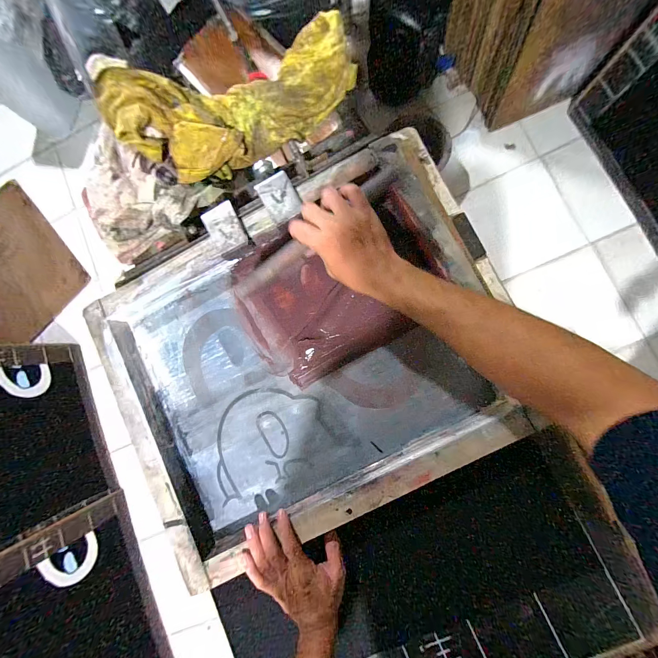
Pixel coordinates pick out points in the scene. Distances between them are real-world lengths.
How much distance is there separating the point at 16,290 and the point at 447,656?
1.99 m

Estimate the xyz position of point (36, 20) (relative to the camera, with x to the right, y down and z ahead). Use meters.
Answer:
(-1.045, -1.102, 1.028)

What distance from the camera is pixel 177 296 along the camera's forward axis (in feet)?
1.64

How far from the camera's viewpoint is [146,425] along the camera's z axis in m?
0.45

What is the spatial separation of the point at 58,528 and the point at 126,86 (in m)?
1.41

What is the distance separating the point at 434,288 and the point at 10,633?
159.8 centimetres

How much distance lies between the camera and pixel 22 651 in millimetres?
916

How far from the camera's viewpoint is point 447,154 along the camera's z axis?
1054 mm

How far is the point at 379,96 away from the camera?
110.7 cm

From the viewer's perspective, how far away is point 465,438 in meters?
0.39

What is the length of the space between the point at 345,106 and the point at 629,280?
128.3 cm

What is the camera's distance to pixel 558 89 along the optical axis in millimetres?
1047

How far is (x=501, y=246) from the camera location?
3.782 ft

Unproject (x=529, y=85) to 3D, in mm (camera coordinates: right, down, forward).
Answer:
(688, -836, 987)

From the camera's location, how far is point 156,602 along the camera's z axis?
3.970 ft

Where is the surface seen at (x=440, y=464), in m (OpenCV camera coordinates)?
(0.153, 0.186, 0.394)

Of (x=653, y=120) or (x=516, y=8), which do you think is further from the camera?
(x=653, y=120)

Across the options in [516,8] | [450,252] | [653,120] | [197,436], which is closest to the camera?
[450,252]

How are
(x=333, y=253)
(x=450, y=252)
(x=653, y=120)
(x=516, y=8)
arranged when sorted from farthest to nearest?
(x=653, y=120)
(x=516, y=8)
(x=450, y=252)
(x=333, y=253)

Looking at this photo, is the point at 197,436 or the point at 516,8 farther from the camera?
the point at 516,8

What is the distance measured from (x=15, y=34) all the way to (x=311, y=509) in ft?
5.80

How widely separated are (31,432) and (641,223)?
8.039 feet

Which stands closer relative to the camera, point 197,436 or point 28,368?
point 197,436
